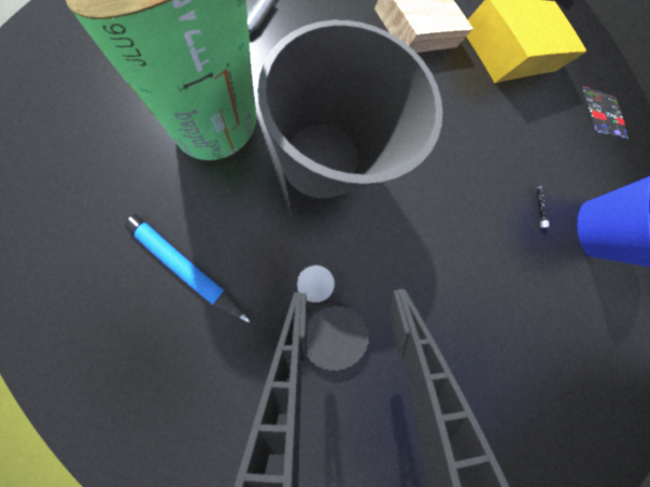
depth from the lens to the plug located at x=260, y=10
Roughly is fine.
~0.18 m

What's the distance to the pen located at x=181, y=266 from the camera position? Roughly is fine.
~0.16 m

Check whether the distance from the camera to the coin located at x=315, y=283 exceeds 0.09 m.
yep

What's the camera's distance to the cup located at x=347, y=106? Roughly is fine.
~0.16 m

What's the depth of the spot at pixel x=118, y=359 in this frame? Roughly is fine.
~0.16 m

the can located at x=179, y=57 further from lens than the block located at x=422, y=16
nope

